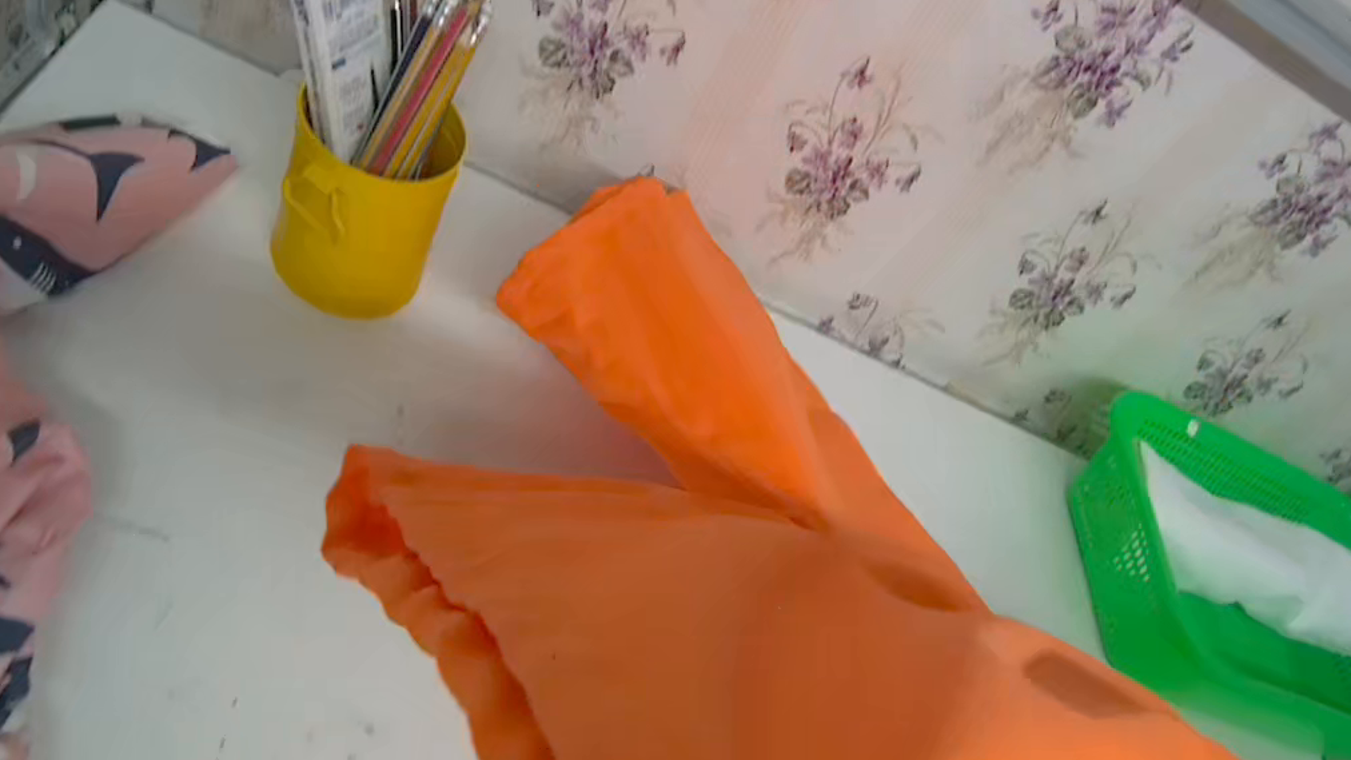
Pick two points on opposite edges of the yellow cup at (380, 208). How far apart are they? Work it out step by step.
Physical size ≈ 8.5 cm
Edge pixels: (282, 189), (438, 220)
Size in the image = sqrt((438 - 282)^2 + (220 - 189)^2) = 159 px
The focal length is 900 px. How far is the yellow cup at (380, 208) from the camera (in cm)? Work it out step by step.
Depth = focal length * physical size / size in the image = 900 * 8.5 / 159 = 48.1 cm
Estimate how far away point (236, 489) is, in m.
0.47
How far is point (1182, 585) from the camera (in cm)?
77.7
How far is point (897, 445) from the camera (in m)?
0.77
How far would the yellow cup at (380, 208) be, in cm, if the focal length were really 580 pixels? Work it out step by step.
Depth = focal length * physical size / size in the image = 580 * 8.5 / 159 = 31.0 cm
